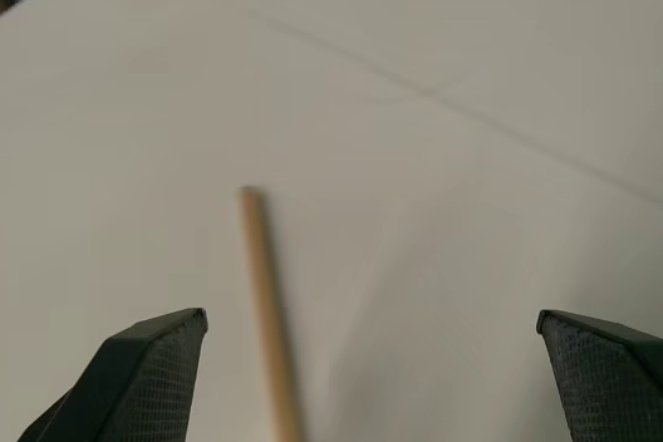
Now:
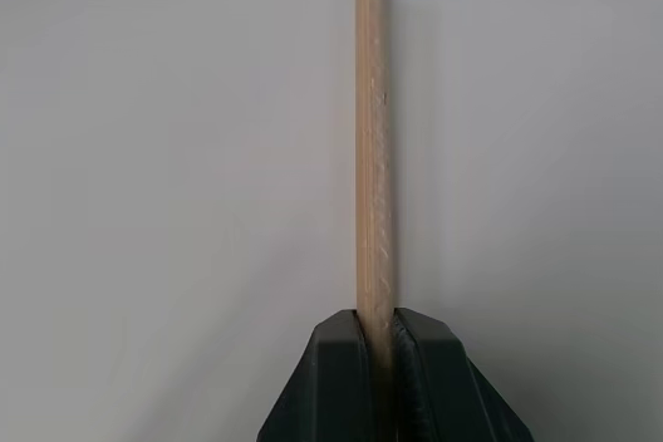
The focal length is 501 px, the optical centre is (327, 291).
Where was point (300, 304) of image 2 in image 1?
[208, 365]
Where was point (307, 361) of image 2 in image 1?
on the gripper
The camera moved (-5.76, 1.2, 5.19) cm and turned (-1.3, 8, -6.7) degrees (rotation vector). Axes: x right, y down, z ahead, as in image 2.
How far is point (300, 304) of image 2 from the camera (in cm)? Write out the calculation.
In image 1: (208, 365)
Lens distortion: small
With the camera's turn undone = (208, 365) rotated by (1.3, -8, 6.7) degrees = (124, 337)
Shift in x = 124 - 300 = -176 px
Pixels from centre = 124 - 327 = -203 px
Depth = (focal length * move right - pixels from centre * move ahead) / shift = (501 * (-5.76) - (-203) * 5.19) / (-176) = (-2885.76 - (-1053.57)) / (-176) = -1832.19 / (-176) = 10.4 cm
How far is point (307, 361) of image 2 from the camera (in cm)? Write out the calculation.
In image 1: it moves with the camera, so can't triangulate
Depth by eye: about 7.4 cm
